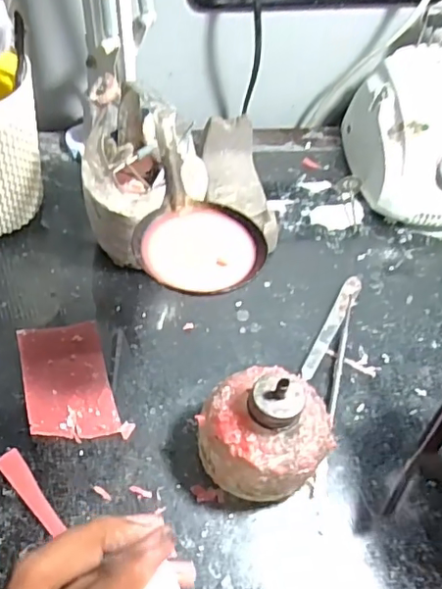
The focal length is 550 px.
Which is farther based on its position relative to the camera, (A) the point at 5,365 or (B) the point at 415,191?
(B) the point at 415,191

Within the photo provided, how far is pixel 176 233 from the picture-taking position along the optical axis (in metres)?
0.319

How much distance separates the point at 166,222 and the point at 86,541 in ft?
0.605

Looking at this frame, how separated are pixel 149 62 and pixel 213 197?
0.459 feet

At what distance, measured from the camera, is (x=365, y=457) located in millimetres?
358

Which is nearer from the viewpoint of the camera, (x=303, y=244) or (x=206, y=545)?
(x=206, y=545)

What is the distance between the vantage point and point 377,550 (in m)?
0.320

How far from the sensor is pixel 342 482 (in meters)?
0.345

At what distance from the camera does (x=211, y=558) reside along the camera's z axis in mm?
303

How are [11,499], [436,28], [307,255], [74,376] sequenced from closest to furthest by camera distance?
[11,499] < [74,376] < [307,255] < [436,28]

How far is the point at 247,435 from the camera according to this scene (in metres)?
0.301

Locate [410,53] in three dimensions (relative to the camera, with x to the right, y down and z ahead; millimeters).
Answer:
(152, -193, 528)

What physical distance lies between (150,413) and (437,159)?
292mm

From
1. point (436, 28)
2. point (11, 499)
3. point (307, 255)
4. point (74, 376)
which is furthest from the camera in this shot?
point (436, 28)

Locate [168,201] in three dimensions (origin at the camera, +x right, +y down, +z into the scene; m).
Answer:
(-0.031, -0.051, 0.328)

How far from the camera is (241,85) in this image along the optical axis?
0.554m

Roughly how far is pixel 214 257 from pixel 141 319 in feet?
0.370

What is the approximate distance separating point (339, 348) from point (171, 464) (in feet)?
0.487

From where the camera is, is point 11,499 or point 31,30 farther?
point 31,30

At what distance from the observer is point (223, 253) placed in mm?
316

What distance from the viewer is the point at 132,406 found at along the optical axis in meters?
0.359

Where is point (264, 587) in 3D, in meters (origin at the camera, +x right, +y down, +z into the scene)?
(0.026, 0.165, 0.295)

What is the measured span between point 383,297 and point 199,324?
0.473 ft
